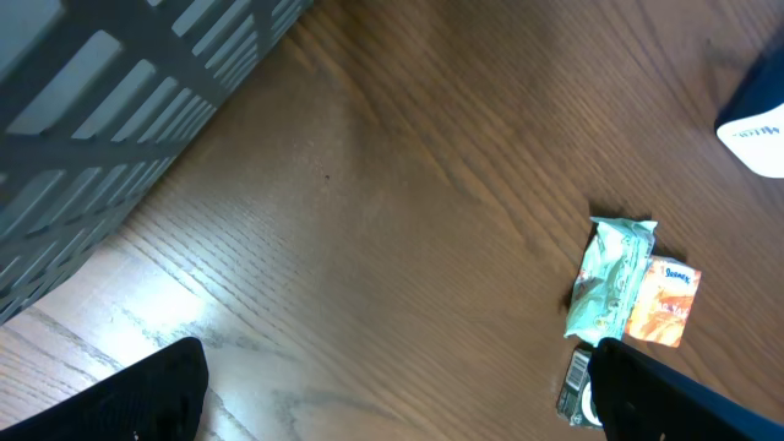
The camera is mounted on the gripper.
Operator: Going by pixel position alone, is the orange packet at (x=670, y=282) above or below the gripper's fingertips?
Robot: Above.
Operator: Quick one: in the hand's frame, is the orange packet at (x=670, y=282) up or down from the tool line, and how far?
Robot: 5.1 inches down.
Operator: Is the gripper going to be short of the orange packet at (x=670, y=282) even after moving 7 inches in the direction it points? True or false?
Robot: True.
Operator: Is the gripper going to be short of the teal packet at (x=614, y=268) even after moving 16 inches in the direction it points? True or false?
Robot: False.
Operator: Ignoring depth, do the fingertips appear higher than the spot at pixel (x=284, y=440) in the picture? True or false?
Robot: True.
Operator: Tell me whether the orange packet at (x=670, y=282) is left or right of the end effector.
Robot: right
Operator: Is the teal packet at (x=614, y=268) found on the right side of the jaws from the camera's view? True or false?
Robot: True.
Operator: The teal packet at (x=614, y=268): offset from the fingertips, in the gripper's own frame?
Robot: 7.2 inches right, then 4.3 inches down, then 8.3 inches forward.
